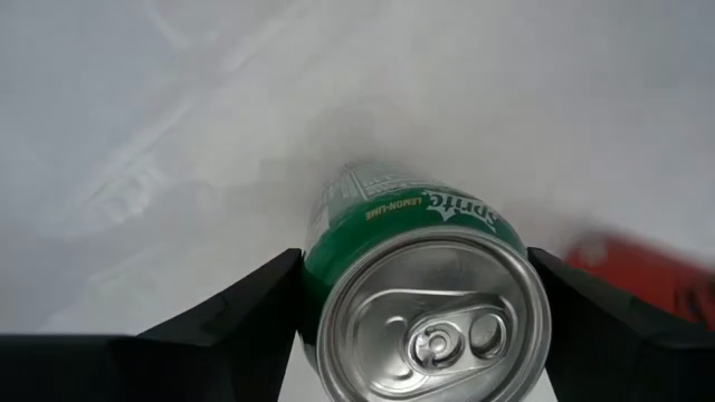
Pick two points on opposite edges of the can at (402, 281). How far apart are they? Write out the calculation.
True size ≈ 5.7 cm
Edge pixels: (304, 281), (540, 281)
Size in pixels = 540 - 304 = 236 px
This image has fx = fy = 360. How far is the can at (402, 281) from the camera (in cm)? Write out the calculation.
Distance = focal length · true size / size in pixels = 360 · 5.7 / 236 = 8.7 cm
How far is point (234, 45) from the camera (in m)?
0.20
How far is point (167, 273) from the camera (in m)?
0.22
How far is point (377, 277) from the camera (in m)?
0.09
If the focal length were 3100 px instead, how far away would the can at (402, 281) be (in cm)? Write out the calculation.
Distance = focal length · true size / size in pixels = 3100 · 5.7 / 236 = 74.9 cm
